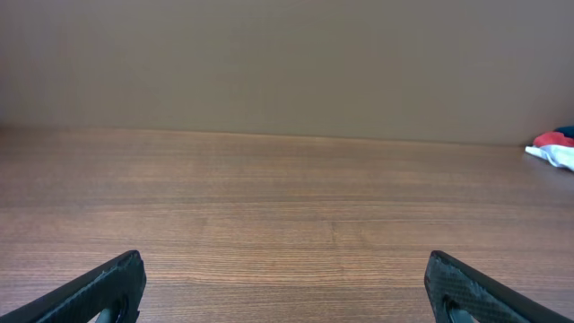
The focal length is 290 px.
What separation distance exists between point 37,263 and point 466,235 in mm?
502

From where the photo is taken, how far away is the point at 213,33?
520mm

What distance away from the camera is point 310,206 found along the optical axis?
0.41 meters

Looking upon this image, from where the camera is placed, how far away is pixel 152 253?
1.045 feet

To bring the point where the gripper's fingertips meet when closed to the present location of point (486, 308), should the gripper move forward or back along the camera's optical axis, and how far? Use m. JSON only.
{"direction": "back", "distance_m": 0.028}

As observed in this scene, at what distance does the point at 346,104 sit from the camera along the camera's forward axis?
1.980ft

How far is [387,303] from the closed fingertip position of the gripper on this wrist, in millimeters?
238

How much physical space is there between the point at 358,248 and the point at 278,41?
15.24 inches

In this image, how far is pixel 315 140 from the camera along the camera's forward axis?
61.5 centimetres

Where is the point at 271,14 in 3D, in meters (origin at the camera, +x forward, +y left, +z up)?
(0.509, 0.029, 0.259)

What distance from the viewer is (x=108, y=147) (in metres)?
0.53

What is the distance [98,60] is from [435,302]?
639 millimetres

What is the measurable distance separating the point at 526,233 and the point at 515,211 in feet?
0.18

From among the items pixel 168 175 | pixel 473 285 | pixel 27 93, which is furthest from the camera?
pixel 27 93

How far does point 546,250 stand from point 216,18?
0.60 metres

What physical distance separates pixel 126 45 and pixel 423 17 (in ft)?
1.78

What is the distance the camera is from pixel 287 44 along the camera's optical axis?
536 mm

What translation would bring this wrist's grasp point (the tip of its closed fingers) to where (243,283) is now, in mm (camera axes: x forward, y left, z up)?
(198, 44, -89)

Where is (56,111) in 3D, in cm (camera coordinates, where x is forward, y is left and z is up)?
(57.7, 46.2, 10.1)

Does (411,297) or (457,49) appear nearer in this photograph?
(411,297)

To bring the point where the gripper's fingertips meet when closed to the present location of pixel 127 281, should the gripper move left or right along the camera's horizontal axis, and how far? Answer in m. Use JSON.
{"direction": "left", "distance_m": 0.046}

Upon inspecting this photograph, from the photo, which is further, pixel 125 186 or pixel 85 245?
pixel 125 186

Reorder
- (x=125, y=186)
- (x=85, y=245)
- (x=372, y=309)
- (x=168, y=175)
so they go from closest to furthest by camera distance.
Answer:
(x=372, y=309), (x=85, y=245), (x=125, y=186), (x=168, y=175)

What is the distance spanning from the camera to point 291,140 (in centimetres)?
60.6

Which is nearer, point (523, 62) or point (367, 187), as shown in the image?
point (367, 187)

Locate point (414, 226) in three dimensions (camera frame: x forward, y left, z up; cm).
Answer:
(39.2, -17.1, -8.7)

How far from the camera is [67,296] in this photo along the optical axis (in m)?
0.06
